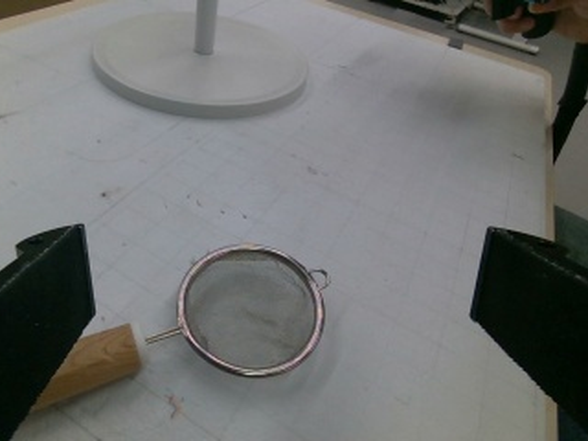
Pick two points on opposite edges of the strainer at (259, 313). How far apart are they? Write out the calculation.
True size ≈ 7.3 cm
Endpoints: (181, 285), (320, 335)
Size in the image = √((320 - 181)² + (335 - 285)²) = 148 px
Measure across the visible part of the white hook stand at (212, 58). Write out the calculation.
True size ≈ 20.9 cm
Endpoints: (94, 58), (305, 58)
Size in the image = 305 - 94 = 211 px
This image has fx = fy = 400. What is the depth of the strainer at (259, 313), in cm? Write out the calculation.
Distance from the camera = focal length · true size / size in the image = 400 · 7.3 / 148 = 19.7 cm
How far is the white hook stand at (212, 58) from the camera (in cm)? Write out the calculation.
Distance from the camera = focal length · true size / size in the image = 400 · 20.9 / 211 = 39.6 cm
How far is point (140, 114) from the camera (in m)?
0.322
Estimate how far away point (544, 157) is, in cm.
36.1
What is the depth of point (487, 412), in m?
0.184
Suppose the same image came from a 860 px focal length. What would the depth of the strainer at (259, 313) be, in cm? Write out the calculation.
Distance from the camera = focal length · true size / size in the image = 860 · 7.3 / 148 = 42.4 cm
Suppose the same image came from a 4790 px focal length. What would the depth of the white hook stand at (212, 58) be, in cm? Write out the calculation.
Distance from the camera = focal length · true size / size in the image = 4790 · 20.9 / 211 = 474.5 cm
